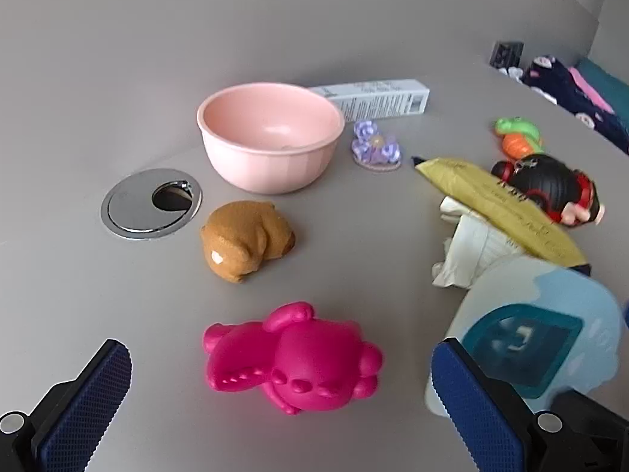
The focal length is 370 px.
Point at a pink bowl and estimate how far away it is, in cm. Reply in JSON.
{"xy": [269, 137], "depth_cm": 26.0}
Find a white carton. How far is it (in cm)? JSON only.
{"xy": [376, 98], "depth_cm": 30.2}
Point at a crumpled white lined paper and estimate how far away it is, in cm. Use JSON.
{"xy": [472, 251], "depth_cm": 18.4}
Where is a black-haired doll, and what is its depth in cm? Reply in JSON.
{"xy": [550, 185], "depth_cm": 20.7}
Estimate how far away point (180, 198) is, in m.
0.233
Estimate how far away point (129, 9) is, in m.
0.170
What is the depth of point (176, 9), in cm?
19.0
